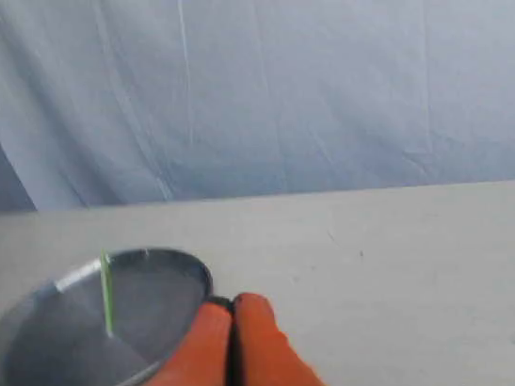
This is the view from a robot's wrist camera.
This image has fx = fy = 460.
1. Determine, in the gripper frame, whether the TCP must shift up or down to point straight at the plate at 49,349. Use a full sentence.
To aim directly at the plate at 49,349, the end effector must shift, in its own frame, down.
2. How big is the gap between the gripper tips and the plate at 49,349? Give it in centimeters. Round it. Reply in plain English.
Straight-line range from the fingertips to the plate at 49,349: 44 cm.
